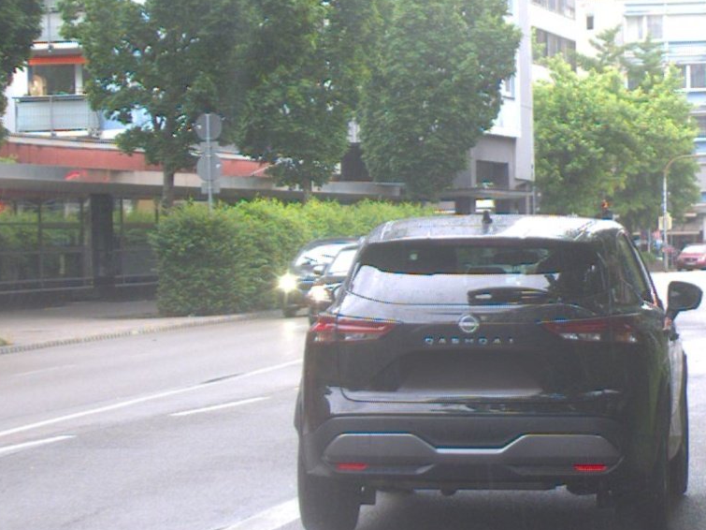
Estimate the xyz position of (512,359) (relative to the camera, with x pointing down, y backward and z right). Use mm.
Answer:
(431, -14744, 735)

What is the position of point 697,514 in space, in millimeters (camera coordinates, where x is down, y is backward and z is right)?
(1324, -17149, 1842)

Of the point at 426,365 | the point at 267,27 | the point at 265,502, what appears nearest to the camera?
the point at 426,365

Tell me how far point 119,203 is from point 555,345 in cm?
5890

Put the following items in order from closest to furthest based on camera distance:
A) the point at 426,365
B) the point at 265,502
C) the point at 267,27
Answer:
1. the point at 426,365
2. the point at 265,502
3. the point at 267,27

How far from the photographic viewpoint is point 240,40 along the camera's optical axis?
6654 cm

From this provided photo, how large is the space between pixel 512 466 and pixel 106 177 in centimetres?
5532

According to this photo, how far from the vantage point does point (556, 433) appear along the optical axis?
1472cm

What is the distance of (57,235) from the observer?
258ft

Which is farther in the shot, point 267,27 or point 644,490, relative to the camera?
point 267,27

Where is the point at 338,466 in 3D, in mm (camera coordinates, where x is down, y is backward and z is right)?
(930, -14852, -70)

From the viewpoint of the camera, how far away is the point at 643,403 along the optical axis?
583 inches

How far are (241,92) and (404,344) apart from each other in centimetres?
5222

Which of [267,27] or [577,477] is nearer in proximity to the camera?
[577,477]

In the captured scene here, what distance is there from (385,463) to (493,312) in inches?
33.5

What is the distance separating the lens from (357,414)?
14828 mm

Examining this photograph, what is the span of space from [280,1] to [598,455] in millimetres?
55330

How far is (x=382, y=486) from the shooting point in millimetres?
14925

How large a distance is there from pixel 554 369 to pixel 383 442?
2.82ft

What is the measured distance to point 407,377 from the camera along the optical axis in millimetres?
14797

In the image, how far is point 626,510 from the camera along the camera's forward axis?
14787 millimetres

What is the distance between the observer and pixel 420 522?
650 inches
